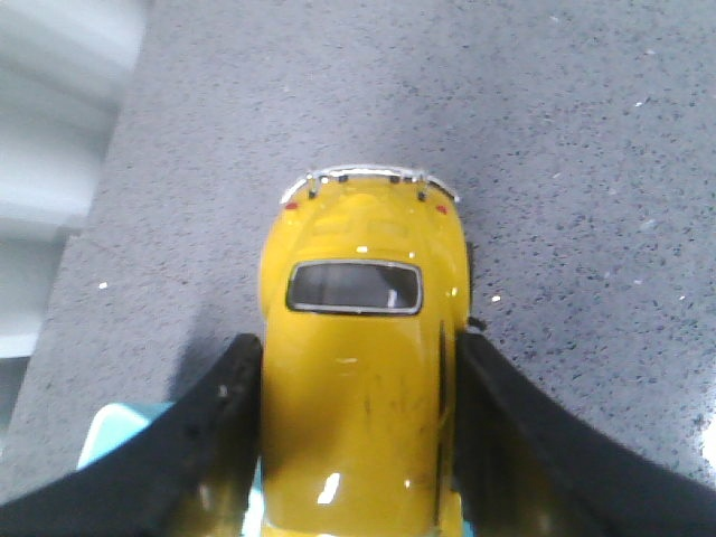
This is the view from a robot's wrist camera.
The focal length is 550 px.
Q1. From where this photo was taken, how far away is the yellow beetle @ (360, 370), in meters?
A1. 0.09

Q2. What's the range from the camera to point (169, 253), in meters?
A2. 0.38

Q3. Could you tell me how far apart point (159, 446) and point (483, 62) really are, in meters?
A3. 0.29

